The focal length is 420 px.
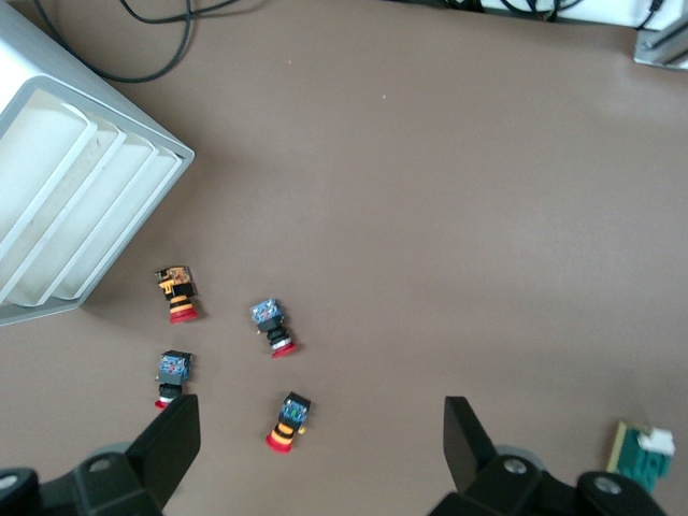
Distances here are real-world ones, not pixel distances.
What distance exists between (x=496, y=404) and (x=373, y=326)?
0.206 meters

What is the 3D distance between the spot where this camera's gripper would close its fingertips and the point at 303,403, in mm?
430

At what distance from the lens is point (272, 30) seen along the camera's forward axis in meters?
0.570

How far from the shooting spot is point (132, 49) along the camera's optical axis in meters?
0.577

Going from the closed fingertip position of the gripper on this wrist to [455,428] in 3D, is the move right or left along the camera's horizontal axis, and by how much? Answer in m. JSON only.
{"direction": "right", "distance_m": 0.045}

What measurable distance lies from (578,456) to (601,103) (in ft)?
1.607

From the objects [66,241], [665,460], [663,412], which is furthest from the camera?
[663,412]

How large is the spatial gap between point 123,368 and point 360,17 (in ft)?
1.964

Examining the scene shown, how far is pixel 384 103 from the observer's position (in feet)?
1.868

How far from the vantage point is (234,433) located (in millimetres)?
601

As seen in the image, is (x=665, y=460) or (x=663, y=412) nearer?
(x=665, y=460)

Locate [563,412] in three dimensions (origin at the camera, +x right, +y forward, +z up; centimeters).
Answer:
(30.5, 58.2, -21.1)

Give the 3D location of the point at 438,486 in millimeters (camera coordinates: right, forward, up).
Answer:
(130, 593, -321)

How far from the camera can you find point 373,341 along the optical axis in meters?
0.587

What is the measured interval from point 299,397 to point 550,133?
19.81 inches

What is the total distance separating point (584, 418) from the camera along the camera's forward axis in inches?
22.90

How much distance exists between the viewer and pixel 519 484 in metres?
0.098

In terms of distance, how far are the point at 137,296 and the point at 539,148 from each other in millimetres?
600

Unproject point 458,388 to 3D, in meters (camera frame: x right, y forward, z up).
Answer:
(0.157, 0.585, -0.177)

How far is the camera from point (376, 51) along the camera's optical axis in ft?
1.856

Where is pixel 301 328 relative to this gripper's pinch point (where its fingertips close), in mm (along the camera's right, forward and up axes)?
(-54, 425, -31)

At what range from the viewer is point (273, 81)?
1.880 feet

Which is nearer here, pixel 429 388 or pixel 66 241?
pixel 66 241

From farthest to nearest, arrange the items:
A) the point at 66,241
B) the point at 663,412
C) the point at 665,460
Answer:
1. the point at 663,412
2. the point at 665,460
3. the point at 66,241

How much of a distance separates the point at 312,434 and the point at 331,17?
0.583 m

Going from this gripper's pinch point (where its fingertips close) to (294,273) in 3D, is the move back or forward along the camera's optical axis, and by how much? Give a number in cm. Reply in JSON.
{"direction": "forward", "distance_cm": 42.2}
